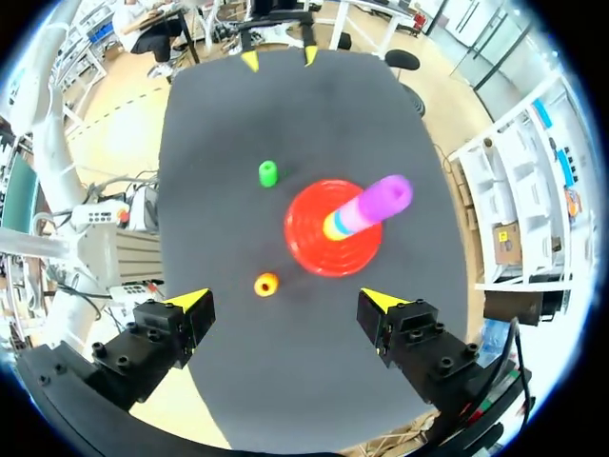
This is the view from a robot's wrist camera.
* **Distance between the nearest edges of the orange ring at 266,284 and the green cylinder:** 0.15 metres
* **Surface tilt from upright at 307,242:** 86 degrees
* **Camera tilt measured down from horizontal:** 80 degrees
